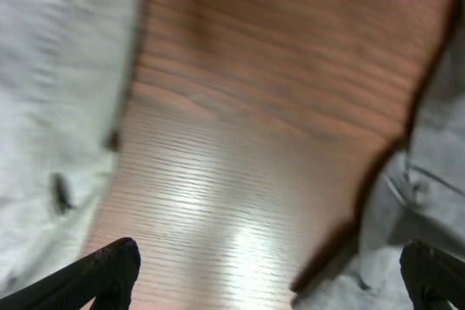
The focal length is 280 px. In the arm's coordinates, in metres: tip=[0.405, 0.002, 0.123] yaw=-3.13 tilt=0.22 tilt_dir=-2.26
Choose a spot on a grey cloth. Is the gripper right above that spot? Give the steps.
Grey cloth: pixel (458, 195)
Where the gripper would land: (247, 149)
Offset right in the picture: about 0.175 m
Offset up in the picture: about -0.038 m
Picture right, in the arm's axes = (cos(yaw), sin(yaw)) = (cos(-3.13), sin(-3.13)) = (-1.000, -0.012)
Picture up, in the arm's axes = (-sin(yaw), cos(yaw)) = (0.012, -1.000)
Move = offset right * picture right + offset up * picture up = 0.175 * (-1.000, -0.012) + (-0.038) * (0.012, -1.000) = (-0.175, 0.036) m
Target = tip + move = (0.405, 0.002) + (-0.175, 0.036) = (0.230, 0.038) m
Length of the move = sqrt((-0.175)^2 + 0.036^2) = 0.179 m
Lined up (within 0.02 m)? 0.179 >= 0.02, so no
